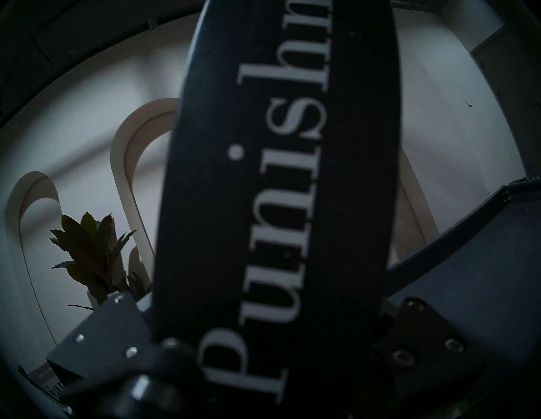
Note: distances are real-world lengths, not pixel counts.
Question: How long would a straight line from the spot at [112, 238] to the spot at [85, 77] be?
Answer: Approximately 141 cm.

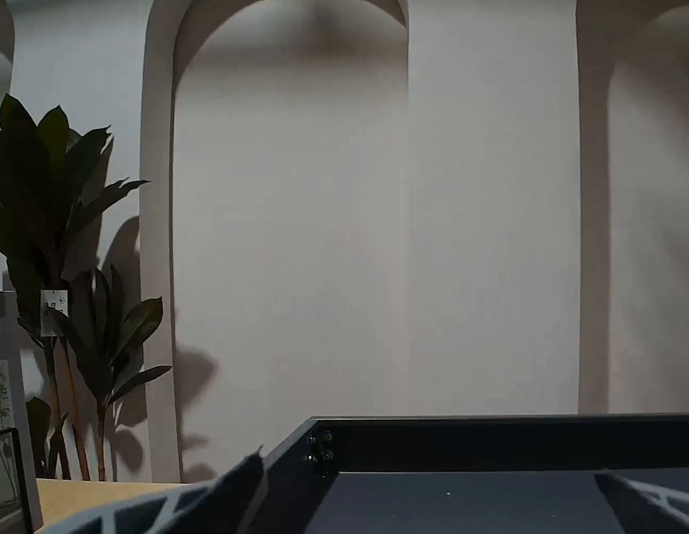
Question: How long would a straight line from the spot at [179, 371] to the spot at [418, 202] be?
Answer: Approximately 98 cm.

